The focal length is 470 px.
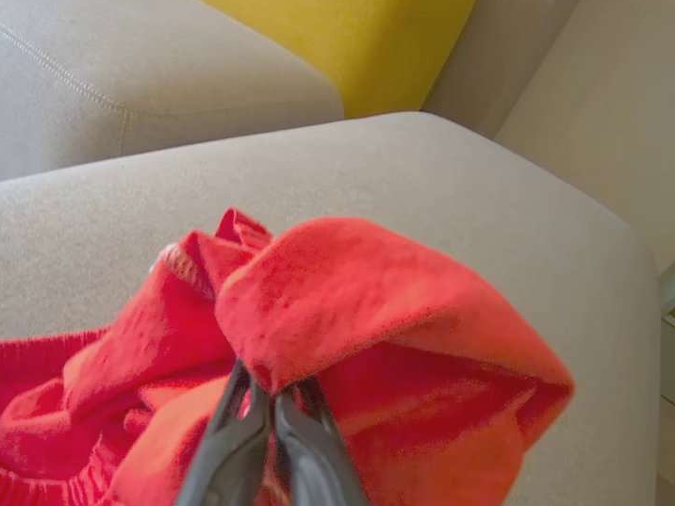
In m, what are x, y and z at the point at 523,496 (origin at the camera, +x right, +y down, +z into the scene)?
(0.096, 0.126, 0.249)

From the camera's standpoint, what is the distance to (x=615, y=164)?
3.937ft

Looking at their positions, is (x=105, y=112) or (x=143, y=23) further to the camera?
(x=143, y=23)

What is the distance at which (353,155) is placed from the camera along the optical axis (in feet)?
1.725

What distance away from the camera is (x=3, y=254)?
232 mm

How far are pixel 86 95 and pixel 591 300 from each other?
1.857 feet

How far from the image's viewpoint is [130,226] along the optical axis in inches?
11.37

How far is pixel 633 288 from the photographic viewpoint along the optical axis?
0.543m

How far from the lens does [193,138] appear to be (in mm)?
526

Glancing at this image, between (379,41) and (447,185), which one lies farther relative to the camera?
(379,41)

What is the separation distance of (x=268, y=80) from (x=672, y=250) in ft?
3.297

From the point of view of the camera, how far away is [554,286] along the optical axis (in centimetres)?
46.5

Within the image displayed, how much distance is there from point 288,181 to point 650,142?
1.057m

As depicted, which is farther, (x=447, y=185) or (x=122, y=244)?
(x=447, y=185)

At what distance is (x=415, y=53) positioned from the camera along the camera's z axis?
0.888 m

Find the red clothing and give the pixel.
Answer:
[363, 320]

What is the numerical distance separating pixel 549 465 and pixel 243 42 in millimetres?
674

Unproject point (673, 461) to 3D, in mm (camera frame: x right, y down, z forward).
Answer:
(654, 409, 971)

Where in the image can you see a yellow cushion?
(306,9)
